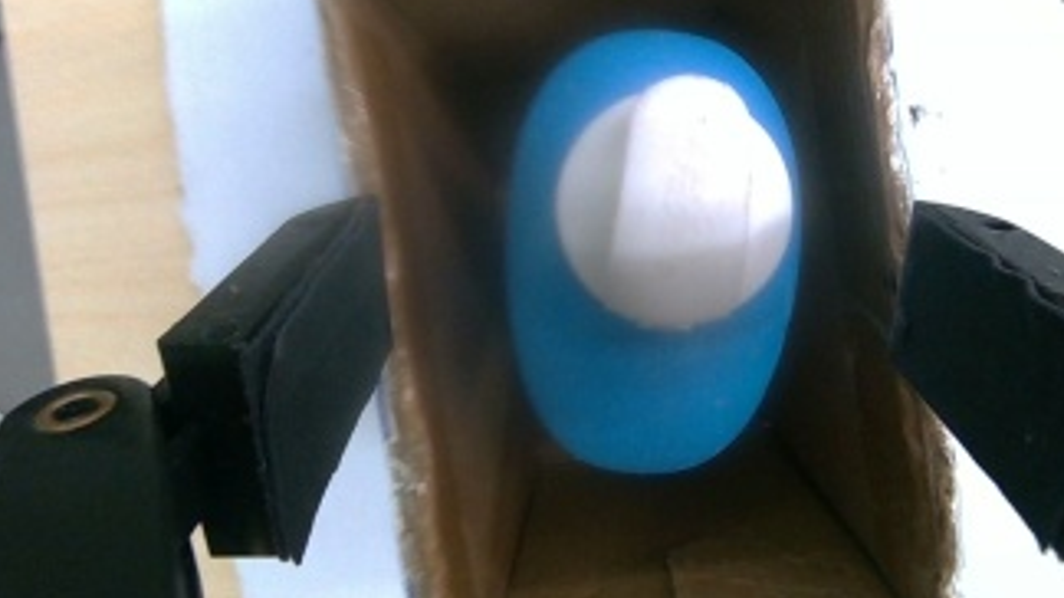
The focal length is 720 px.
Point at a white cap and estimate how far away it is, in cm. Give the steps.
Location: (651, 251)
Edge pixels: (579, 271), (773, 141)
Apparent span = sqrt((773 - 579)**2 + (271 - 141)**2) = 234 px
True span ~ 3.1 cm
Distance from the camera = focal length * true span / apparent span = 720 * 3.1 / 234 = 9.5 cm
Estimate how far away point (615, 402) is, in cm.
12.0
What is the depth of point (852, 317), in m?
0.148
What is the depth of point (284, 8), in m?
0.304
